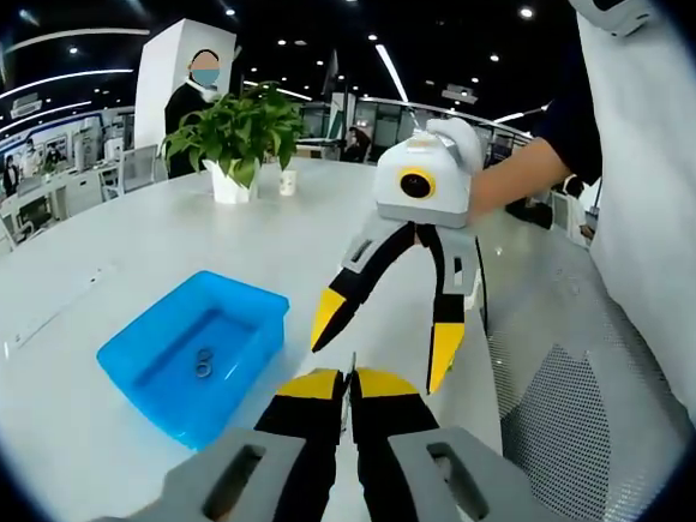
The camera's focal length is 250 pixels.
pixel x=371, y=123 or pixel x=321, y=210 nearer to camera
pixel x=321, y=210
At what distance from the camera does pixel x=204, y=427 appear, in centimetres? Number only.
12.8
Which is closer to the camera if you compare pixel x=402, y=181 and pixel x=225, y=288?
pixel x=402, y=181
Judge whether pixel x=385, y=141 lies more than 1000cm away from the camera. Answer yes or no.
no
